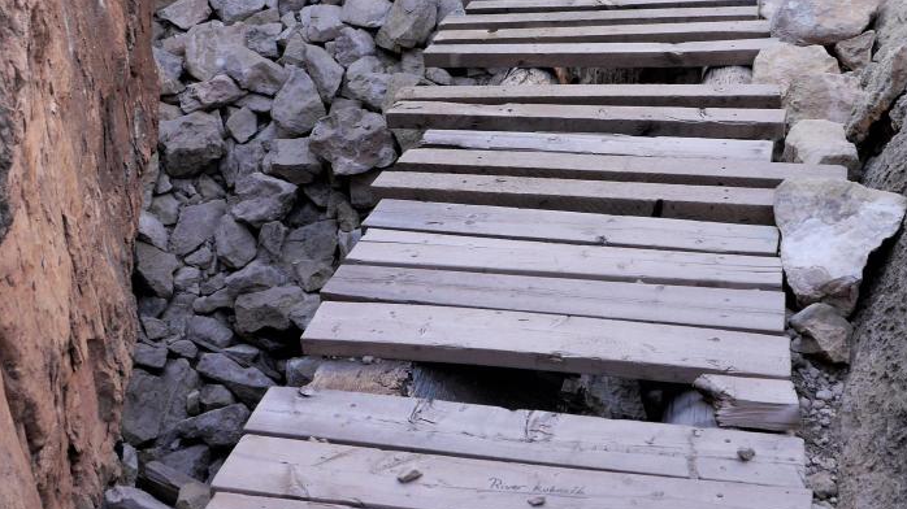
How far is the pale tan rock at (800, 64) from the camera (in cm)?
359.2
